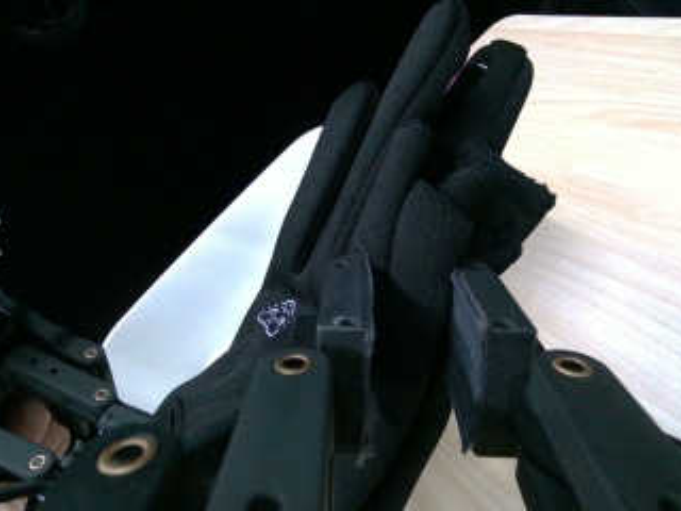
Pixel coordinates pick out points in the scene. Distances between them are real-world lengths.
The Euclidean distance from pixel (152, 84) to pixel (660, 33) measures seven hundred ninety-nine millimetres.
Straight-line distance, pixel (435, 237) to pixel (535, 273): two hundred forty-six millimetres.
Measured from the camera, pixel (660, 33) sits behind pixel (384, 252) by two hundred seventy-four millimetres.
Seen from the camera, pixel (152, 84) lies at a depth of eight hundred sixty-six millimetres.
